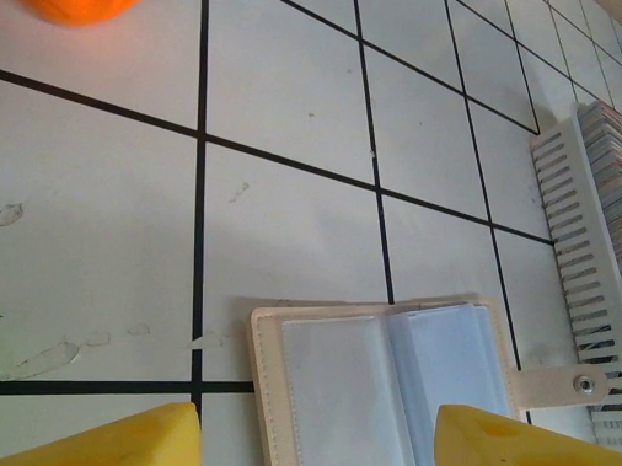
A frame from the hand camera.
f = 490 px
[INFO] the spot at pixel (191, 310) depth (from camera): 17.2 cm
[INFO] nearest to cam (the spot at pixel (216, 310)|the spot at pixel (119, 391)): the spot at pixel (119, 391)
[INFO] farther from viewpoint the spot at pixel (272, 16) vs the spot at pixel (110, 90): the spot at pixel (272, 16)
[INFO] the spot at pixel (114, 165) range from camera: 17.4 cm
